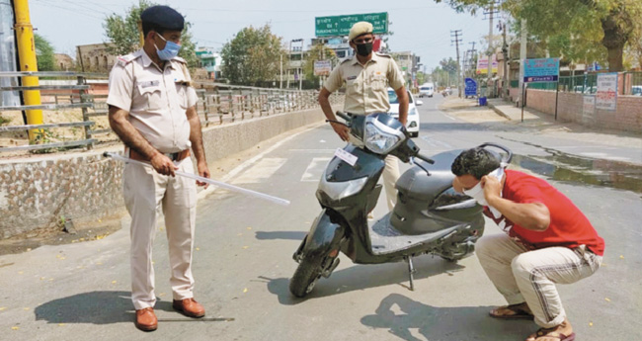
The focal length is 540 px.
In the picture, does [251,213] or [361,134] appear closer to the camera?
[361,134]

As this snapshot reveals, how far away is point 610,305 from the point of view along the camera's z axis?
3564 millimetres

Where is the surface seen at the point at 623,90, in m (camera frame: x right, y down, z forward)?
(9.99, -2.64, 17.73)

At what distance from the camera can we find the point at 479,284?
13.3ft

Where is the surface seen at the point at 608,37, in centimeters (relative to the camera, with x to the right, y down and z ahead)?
(1108, -513, 2067)

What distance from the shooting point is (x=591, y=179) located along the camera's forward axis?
27.7ft

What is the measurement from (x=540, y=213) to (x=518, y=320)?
97cm

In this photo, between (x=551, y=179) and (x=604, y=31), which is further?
(x=604, y=31)

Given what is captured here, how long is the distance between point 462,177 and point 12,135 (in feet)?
32.7

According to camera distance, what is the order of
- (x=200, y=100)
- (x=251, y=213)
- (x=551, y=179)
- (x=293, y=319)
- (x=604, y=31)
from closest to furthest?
(x=293, y=319) → (x=251, y=213) → (x=551, y=179) → (x=200, y=100) → (x=604, y=31)

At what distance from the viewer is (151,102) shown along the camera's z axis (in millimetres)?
3197

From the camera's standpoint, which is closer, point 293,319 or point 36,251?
point 293,319

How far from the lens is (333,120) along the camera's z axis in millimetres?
4531

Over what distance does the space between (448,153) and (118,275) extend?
2869 mm

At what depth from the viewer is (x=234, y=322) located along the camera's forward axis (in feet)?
11.2

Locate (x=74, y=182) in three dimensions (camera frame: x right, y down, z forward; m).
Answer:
(-2.60, 0.12, 5.66)

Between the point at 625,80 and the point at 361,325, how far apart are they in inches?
702

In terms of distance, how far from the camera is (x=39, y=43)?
41594mm

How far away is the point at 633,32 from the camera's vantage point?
2014 centimetres

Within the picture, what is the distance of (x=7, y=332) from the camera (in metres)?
3.31

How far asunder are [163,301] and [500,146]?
99.4 inches

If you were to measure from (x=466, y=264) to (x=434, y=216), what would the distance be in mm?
728

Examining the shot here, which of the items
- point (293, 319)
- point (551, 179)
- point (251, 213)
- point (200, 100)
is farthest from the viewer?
point (200, 100)
